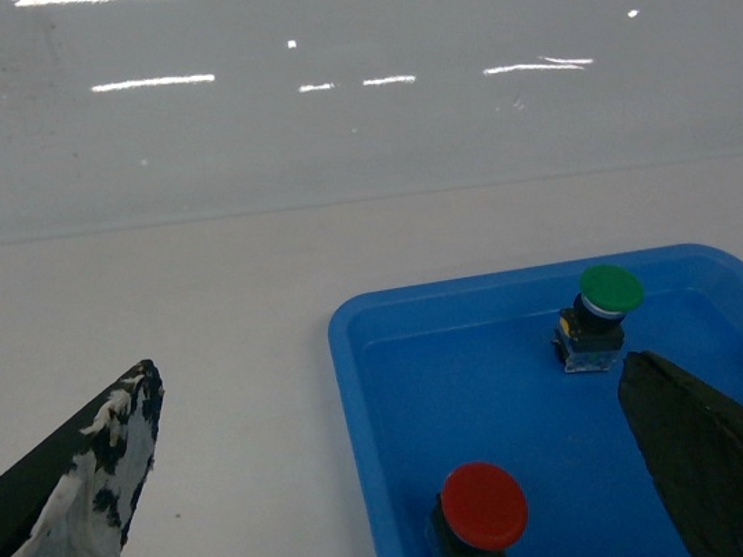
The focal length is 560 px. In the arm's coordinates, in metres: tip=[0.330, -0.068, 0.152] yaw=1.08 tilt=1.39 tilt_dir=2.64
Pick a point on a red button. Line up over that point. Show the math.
Red button: at (483, 499)
Going straight down, the gripper lands: below the picture
Error right in the picture ≈ 0.051 m
Error up in the picture ≈ 0.056 m
Picture right, in the arm's axes = (cos(yaw), sin(yaw)) = (cos(1.08), sin(1.08)) = (0.471, 0.882)
Picture up, in the arm's axes = (-sin(yaw), cos(yaw)) = (-0.882, 0.471)
Move = error right × picture right + error up × picture up = 0.051 × (0.471, 0.882) + 0.056 × (-0.882, 0.471) = (-0.025, 0.071) m
Target = tip + move = (0.330, -0.068) + (-0.025, 0.071) = (0.305, 0.003) m
Length of the move = √((-0.025)² + 0.071²) = 0.075 m
Lined up to begin with (within 0.02 m)? 0.075 ≥ 0.02, so no
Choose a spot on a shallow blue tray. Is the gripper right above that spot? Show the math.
Shallow blue tray: at (452, 379)
Going straight down, the gripper lands: below the picture
Error right in the picture ≈ 0.063 m
Error up in the picture ≈ 0.172 m
Picture right, in the arm's axes = (cos(yaw), sin(yaw)) = (cos(1.08), sin(1.08)) = (0.471, 0.882)
Picture up, in the arm's axes = (-sin(yaw), cos(yaw)) = (-0.882, 0.471)
Move = error right × picture right + error up × picture up = 0.063 × (0.471, 0.882) + 0.172 × (-0.882, 0.471) = (-0.122, 0.137) m
Target = tip + move = (0.330, -0.068) + (-0.122, 0.137) = (0.208, 0.069) m
Length of the move = √((-0.122)² + 0.137²) = 0.183 m
Lined up (within 0.02 m)? 0.183 ≥ 0.02, so no
